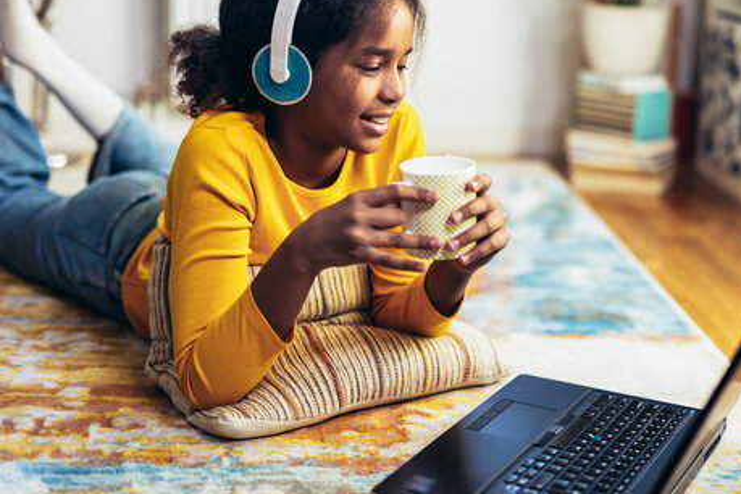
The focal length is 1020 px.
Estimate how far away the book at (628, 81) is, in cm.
281.6
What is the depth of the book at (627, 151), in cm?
280.9
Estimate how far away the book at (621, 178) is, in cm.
281.4
